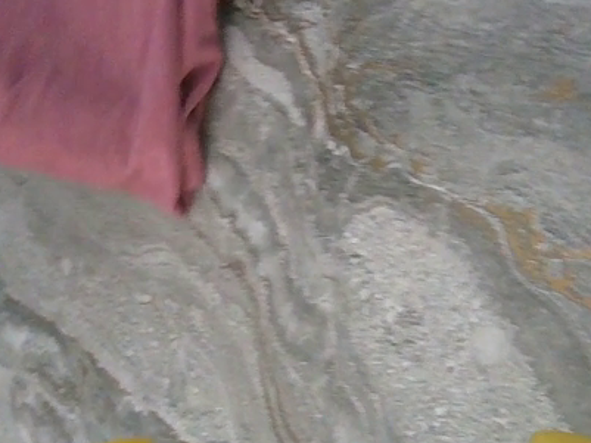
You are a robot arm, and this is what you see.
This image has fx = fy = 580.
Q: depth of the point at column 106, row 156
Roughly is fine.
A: about 27cm
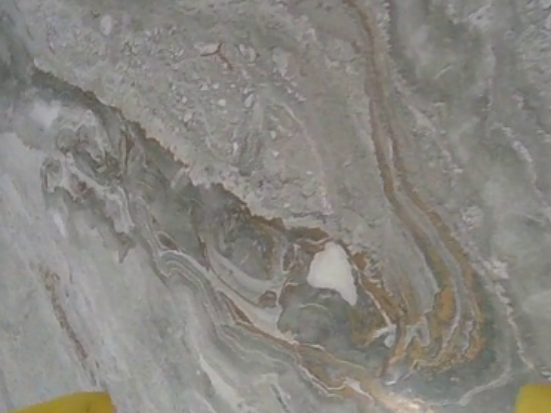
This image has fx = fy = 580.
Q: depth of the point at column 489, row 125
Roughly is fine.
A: about 15cm
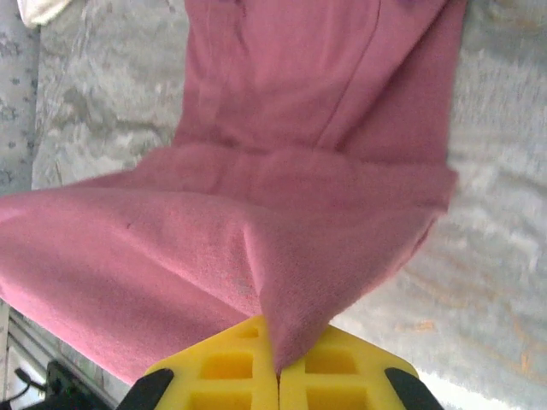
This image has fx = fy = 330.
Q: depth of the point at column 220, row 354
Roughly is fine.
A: about 7cm
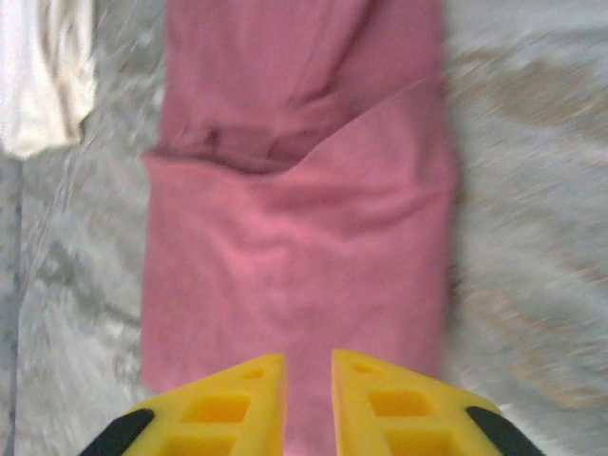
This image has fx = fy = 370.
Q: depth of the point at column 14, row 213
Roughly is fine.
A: about 59cm
